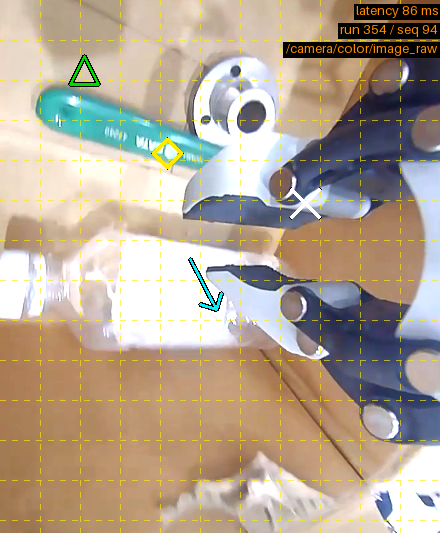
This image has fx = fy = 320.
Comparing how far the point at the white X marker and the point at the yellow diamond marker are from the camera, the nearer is the point at the white X marker.
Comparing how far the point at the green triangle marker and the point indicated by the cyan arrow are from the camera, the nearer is the point at the green triangle marker.
